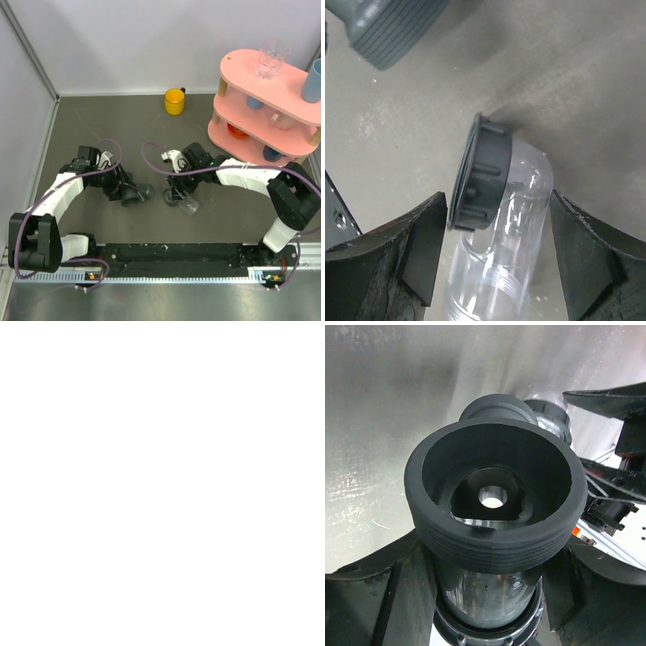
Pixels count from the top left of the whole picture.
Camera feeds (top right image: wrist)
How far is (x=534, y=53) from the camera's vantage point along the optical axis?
15.7 centimetres

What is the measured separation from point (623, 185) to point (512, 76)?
97mm

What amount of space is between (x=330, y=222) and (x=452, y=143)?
16.5cm

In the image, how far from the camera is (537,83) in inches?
6.30

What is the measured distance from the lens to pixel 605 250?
72 millimetres

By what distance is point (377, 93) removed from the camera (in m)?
0.211

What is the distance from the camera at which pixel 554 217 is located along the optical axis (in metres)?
0.135

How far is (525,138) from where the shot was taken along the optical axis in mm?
171

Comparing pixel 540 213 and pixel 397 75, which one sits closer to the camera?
pixel 540 213

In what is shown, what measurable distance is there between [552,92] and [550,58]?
0.064 ft

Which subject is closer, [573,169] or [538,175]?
[538,175]

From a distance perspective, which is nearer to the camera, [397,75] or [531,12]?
[531,12]

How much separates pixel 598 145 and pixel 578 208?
0.181 ft

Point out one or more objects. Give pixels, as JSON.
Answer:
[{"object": "clear tube", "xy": [506, 254]}]

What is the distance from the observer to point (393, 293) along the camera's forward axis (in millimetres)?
79

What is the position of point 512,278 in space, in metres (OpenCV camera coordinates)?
(0.016, 0.070, 0.152)

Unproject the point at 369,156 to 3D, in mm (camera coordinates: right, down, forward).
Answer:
(-98, -4, 230)

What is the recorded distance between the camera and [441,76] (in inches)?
7.31
